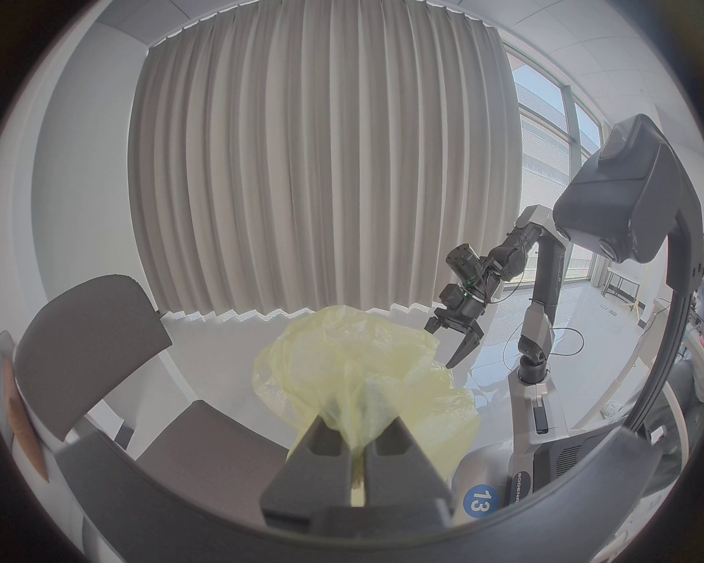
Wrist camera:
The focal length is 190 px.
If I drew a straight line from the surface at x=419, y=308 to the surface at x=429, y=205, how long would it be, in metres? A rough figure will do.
About 0.85 metres

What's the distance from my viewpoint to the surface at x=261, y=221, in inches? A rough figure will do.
About 50 inches

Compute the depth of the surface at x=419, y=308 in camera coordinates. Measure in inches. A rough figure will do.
About 62 inches

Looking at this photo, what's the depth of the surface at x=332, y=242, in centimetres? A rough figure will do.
About 130 centimetres

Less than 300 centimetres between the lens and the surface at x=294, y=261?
Yes

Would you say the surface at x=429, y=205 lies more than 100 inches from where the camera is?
No

